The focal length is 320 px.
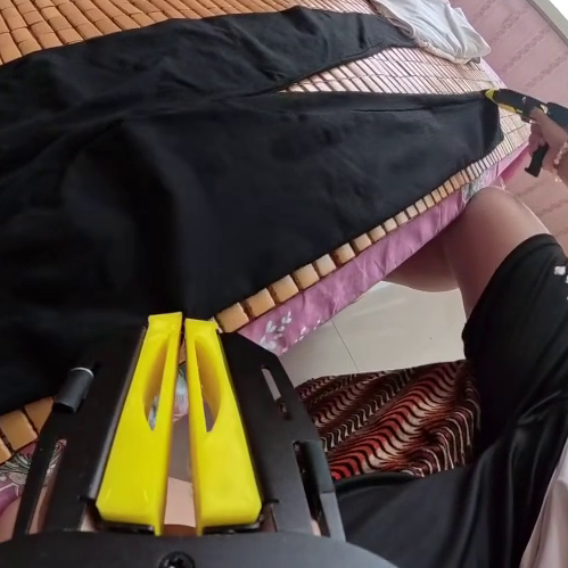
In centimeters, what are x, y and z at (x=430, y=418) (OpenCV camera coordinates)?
(19.7, 16.2, 37.8)

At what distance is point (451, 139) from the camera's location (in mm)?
492

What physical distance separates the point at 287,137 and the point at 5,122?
267 mm

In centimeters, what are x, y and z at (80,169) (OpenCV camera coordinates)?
(-15.0, -9.4, 20.4)

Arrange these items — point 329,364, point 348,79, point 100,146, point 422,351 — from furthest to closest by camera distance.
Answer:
point 422,351, point 329,364, point 348,79, point 100,146

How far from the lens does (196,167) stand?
0.250 meters

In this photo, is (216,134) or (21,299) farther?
(216,134)

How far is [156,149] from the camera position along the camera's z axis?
23.6 centimetres

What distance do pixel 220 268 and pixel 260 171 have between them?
0.335ft

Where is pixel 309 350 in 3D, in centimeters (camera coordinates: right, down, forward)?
(7.4, 18.2, 90.1)

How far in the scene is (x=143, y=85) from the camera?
261mm

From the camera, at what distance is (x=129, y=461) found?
59 mm

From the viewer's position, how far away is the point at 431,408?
40.3 cm

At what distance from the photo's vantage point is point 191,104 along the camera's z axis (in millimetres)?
277

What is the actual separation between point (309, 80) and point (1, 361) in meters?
0.456

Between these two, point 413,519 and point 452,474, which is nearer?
point 413,519

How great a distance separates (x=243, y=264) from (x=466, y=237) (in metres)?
0.437

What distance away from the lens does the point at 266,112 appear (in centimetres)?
31.2

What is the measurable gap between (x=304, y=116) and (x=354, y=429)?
0.421 meters

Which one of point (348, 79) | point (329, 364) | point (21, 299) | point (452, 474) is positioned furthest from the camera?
point (329, 364)

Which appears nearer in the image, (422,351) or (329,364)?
(329,364)

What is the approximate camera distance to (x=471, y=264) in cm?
49.8

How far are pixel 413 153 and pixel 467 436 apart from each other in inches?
14.05
